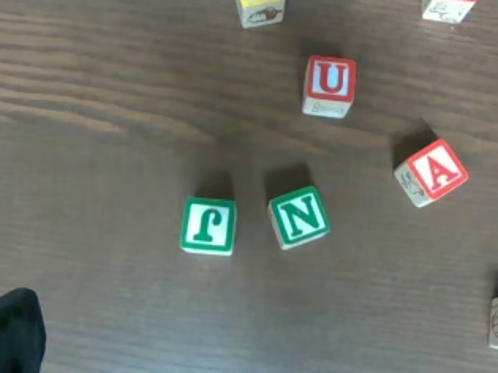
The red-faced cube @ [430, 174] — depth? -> 317 millimetres
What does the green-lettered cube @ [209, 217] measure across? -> 30 millimetres
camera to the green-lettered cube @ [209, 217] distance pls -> 302 millimetres
